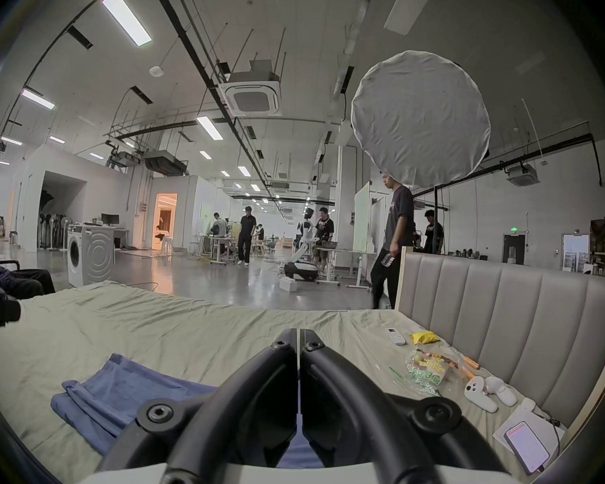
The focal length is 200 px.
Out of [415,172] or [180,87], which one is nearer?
[415,172]

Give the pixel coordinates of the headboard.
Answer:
(509, 323)

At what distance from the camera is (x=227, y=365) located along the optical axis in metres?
0.48

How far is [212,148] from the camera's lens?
6.91 metres

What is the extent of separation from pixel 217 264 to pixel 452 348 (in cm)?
544.0

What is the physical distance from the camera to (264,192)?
7788 millimetres

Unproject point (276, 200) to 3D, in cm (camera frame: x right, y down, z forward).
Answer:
(-97.7, -156.5, 728.2)

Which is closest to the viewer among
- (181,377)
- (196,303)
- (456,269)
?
(181,377)

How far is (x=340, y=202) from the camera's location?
600.3 centimetres

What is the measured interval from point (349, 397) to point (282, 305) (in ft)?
8.65

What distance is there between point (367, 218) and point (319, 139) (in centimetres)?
429.4

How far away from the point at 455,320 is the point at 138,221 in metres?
8.47

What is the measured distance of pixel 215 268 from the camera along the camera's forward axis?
472.0 cm

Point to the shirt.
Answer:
(118, 388)

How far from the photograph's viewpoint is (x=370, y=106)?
3.154ft

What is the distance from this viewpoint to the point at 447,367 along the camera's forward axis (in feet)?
1.28

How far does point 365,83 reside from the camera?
87.6cm

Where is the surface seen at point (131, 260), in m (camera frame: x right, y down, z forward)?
(-4.654, 0.478, 4.117)

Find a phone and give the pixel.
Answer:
(525, 446)

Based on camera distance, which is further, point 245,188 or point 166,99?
point 245,188
